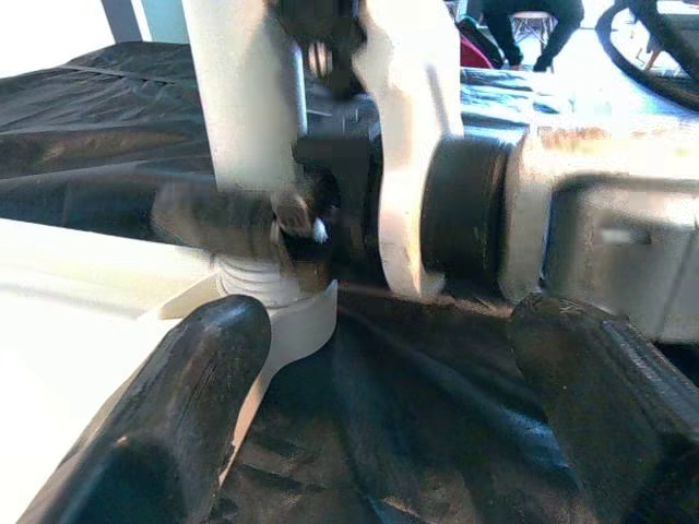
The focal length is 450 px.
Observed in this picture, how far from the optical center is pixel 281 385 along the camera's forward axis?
187mm

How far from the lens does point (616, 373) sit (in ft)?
0.220

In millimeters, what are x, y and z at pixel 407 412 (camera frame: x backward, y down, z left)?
(-176, 59, -22)

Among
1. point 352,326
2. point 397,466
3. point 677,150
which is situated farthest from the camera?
point 352,326

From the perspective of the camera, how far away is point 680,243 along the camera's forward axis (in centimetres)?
8.7

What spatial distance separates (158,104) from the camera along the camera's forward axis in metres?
0.453

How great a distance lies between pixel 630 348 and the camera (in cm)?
6.9

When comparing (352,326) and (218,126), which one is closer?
(218,126)

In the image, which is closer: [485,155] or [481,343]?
[485,155]

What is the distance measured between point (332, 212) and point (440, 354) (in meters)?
0.099

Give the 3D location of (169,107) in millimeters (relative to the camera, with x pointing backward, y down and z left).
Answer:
(-443, -157, 185)

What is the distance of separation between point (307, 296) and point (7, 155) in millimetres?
358

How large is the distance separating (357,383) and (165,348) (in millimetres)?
125

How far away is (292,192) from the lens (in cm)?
12.4

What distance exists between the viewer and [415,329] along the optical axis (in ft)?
0.686

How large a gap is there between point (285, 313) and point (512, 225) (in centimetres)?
10.0

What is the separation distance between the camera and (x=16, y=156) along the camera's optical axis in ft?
1.229
